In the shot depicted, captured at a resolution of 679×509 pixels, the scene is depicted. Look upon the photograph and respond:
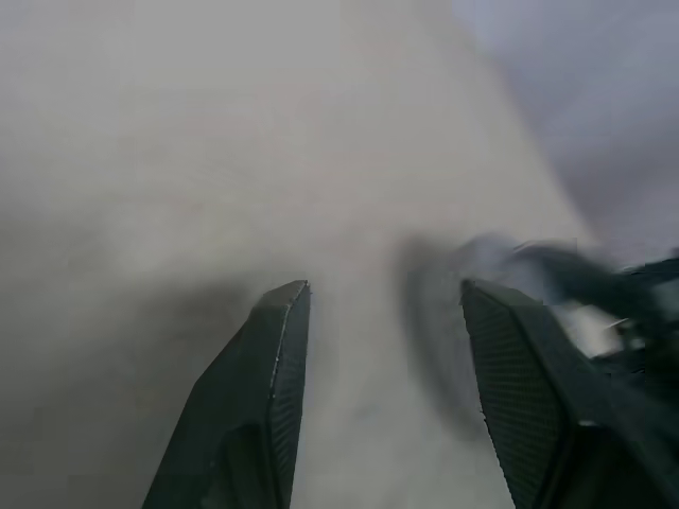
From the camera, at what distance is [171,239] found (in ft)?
0.368

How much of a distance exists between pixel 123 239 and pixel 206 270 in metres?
0.022

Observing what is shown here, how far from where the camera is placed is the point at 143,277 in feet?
0.336

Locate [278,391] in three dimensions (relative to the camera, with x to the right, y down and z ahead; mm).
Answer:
(-10, 22, 67)

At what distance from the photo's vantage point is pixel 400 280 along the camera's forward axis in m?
0.178

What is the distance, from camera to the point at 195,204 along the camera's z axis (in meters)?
0.122

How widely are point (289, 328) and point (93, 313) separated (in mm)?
47

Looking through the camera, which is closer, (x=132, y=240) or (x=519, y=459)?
(x=519, y=459)

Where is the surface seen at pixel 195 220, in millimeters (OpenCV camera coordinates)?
(-42, -10, 120)

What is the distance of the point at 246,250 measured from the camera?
12.8cm

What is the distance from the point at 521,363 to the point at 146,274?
8.7 centimetres

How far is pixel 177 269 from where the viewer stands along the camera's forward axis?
0.109 meters

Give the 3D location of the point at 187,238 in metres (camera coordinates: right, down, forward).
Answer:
(-0.043, -0.005, 0.115)

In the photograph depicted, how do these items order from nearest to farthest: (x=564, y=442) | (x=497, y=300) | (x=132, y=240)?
1. (x=564, y=442)
2. (x=497, y=300)
3. (x=132, y=240)

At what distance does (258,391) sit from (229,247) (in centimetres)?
6.8

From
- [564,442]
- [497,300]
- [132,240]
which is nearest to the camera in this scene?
[564,442]

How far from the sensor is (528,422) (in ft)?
0.223

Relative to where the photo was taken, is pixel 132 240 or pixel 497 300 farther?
pixel 132 240

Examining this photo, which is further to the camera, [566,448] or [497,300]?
[497,300]

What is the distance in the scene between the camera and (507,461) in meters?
0.078

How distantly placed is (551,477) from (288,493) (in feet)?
0.140

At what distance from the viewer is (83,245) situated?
0.097m

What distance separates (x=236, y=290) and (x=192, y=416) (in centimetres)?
5.9
